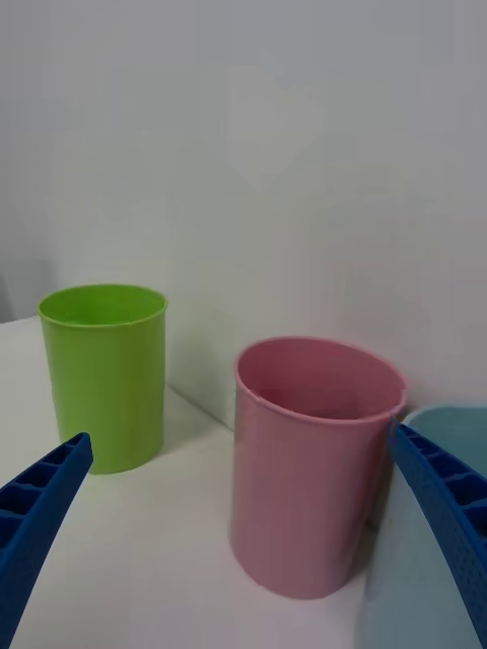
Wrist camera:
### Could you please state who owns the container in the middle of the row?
The photo cannot show its owner.

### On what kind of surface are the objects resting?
They are resting on a smooth, white surface.

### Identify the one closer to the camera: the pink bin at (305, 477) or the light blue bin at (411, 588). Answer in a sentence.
Looking at the pink bin at (305, 477) and the light blue bin at (411, 588), the camera sits closer to the light blue bin.

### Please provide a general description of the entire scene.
Three open-topped containers, one green, one pink and one light blue, stand in a row beside a plain, pale wall. The light blue container is only partly visible at the right edge. Two dark blue gripper fingers extend into view from the lower left and lower right.

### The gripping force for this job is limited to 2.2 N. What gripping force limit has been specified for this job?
2.2 N

